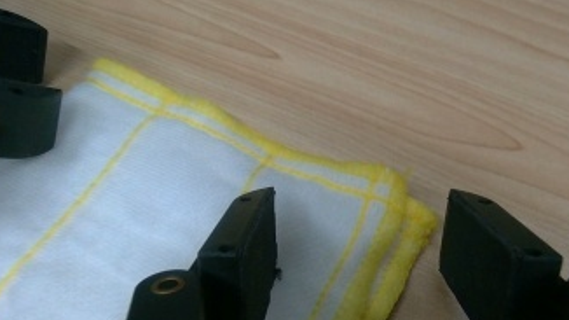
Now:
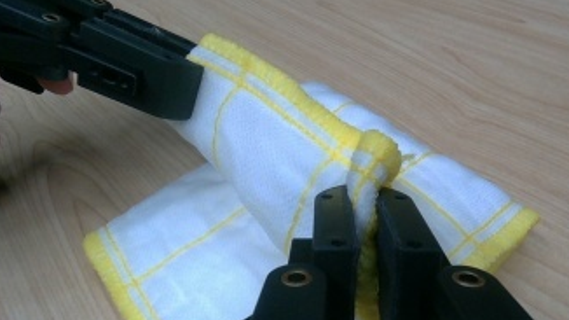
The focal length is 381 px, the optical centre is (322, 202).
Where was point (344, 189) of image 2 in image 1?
moved
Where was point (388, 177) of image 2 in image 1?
moved
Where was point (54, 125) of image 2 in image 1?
out of view
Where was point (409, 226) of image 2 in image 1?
on the gripper
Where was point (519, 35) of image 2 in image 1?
[267, 90]
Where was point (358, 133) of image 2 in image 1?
moved
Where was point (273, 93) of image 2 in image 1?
moved
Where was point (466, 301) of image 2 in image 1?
on the gripper
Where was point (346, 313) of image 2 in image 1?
on the gripper
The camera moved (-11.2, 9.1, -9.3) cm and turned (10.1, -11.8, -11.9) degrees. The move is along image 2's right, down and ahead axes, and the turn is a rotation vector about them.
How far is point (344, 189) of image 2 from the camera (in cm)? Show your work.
Match in image 1: it moved, so can't triangulate
Depth by eye ≈ 9.6 cm
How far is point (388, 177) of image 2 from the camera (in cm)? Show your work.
Match in image 1: it moved, so can't triangulate
Depth by eye ≈ 10.2 cm
